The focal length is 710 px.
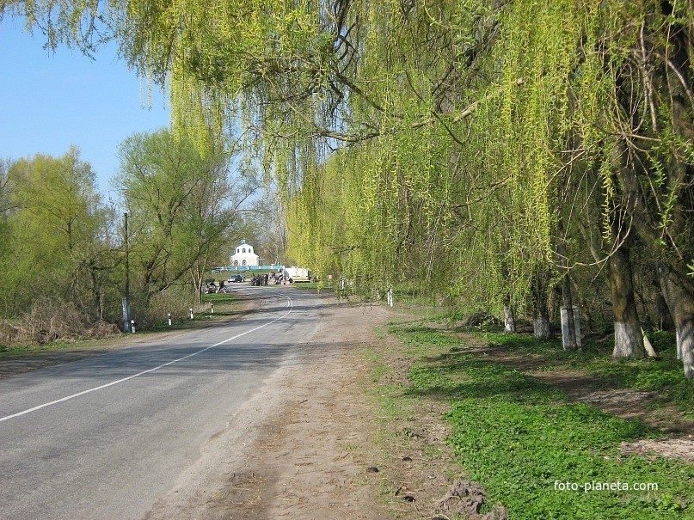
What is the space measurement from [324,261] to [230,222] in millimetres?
34713

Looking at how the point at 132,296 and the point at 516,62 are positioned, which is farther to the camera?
the point at 132,296

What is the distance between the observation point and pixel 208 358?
19.2 metres

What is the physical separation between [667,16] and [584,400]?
20.9 feet

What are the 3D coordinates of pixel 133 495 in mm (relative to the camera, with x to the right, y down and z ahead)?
(-1840, 2033, 6125)

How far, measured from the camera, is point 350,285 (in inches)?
470

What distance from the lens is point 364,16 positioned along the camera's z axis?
8734 millimetres

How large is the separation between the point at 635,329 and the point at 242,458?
10277 millimetres

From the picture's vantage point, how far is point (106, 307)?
33344mm

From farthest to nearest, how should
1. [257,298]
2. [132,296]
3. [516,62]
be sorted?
[257,298] → [132,296] → [516,62]

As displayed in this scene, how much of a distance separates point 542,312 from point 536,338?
0.91 metres

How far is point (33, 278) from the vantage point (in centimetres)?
3042

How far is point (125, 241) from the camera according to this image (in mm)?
34719

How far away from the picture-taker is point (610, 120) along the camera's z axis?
235 inches

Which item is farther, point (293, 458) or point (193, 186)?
point (193, 186)

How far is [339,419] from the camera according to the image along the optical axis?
9758 millimetres

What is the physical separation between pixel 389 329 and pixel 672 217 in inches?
771

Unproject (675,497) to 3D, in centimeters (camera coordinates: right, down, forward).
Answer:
(252, 182, 544)

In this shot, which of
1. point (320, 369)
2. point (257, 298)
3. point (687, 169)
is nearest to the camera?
point (687, 169)

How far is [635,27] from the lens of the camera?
625cm

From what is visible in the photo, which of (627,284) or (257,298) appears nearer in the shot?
(627,284)

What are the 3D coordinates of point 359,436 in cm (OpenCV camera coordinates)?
(15, 213, 856)

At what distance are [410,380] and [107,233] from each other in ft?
88.2
